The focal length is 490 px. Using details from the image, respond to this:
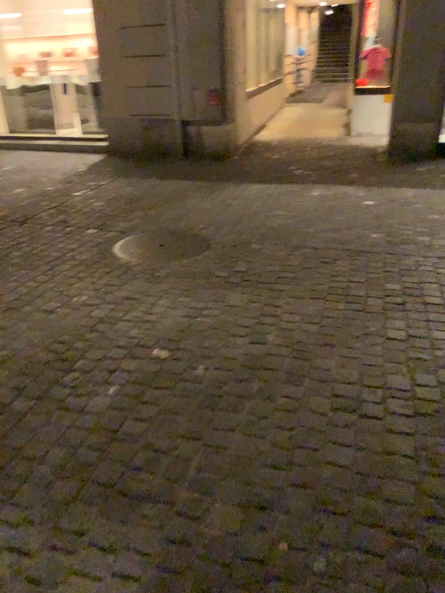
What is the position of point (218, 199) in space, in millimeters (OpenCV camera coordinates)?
(-36, -910, 4922)

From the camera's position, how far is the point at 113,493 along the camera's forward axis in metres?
1.58

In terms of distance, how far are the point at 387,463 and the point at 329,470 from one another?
20cm

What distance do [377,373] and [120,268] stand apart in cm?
188

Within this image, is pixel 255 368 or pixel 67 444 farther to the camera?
pixel 255 368

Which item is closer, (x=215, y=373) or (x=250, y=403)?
(x=250, y=403)

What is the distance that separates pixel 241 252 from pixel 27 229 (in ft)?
6.25

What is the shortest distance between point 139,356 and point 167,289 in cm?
76

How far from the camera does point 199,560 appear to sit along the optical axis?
1373 mm

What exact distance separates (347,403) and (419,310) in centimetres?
95

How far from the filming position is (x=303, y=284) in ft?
9.79

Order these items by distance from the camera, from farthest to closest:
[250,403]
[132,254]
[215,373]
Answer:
[132,254] > [215,373] > [250,403]

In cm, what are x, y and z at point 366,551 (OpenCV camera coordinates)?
(41, 74, 138)

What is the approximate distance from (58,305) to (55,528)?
60.1 inches

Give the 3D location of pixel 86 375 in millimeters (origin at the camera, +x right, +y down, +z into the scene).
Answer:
(-595, 374, 2154)

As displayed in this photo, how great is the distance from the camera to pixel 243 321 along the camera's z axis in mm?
2559

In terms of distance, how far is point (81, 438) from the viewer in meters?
1.81

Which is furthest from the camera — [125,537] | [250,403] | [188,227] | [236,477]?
[188,227]

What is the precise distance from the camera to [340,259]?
3369 millimetres

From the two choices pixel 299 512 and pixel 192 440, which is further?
pixel 192 440

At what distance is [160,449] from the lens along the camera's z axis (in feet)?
5.72

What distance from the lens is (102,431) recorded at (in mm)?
1835

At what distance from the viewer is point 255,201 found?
480 cm
